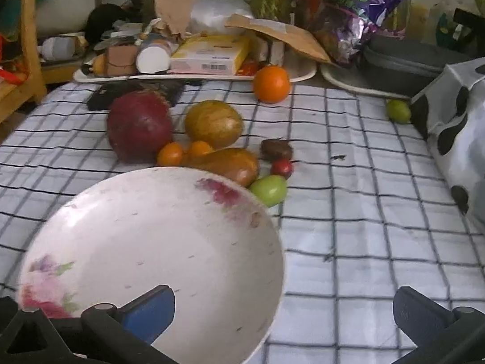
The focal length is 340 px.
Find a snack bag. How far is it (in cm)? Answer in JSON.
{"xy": [360, 5], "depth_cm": 44.7}
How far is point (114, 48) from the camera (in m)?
0.434
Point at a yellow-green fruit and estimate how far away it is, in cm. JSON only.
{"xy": [212, 122], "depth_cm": 32.4}
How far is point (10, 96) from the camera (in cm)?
61.6
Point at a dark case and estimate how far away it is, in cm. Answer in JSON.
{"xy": [406, 59], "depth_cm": 41.7}
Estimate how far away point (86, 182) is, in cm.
30.9
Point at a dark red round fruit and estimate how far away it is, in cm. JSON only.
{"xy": [140, 126], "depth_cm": 29.7}
